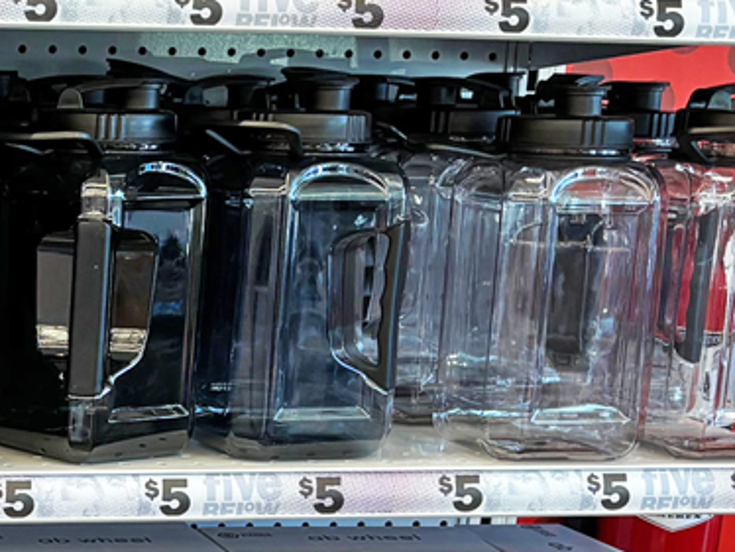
What's farther from the viewpoint: the bottle carry handle near (x=95, y=301) or the cardboard product box near (x=342, y=543)? Answer: the cardboard product box
What's the z-distance of the point at (x=48, y=260) from the camera in metres? Answer: around 1.30 m
How far away from the viewer does the point at (x=671, y=501) sit in metres? Answer: around 1.37 m
What is the depth value of the point at (x=712, y=18) in metres? Answer: around 1.34 m
Give the 3D distance separating the cardboard product box near (x=342, y=543) and the bottle carry handle near (x=95, y=301). Give it in metres. Answer: around 0.35 m
Estimate how far the point at (x=382, y=266) lies from the point at (x=671, y=501) in the physical scene. Give it in metres. Answer: around 0.26 m
Compute the norm of the vector from the point at (x=48, y=260) to the point at (x=712, y=18). Give it in metres. Answer: around 0.47 m
How far off is the point at (x=382, y=266) from whoever took this picture in metres? Answer: around 1.35 m
